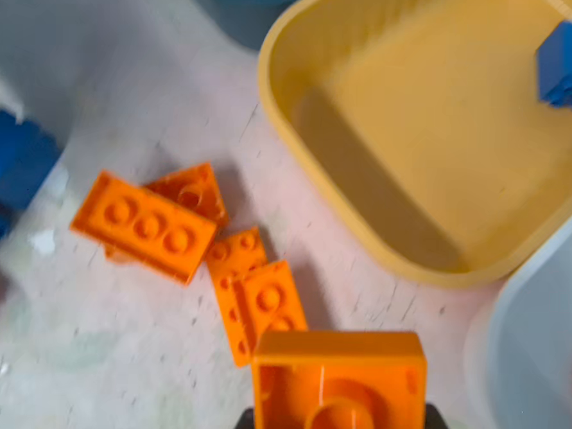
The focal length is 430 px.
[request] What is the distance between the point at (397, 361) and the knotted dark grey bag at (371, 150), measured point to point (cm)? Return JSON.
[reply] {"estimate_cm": null}
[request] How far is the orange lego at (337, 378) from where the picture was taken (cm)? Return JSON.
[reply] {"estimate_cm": 7.3}
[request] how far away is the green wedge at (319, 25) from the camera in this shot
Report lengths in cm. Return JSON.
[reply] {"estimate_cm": null}
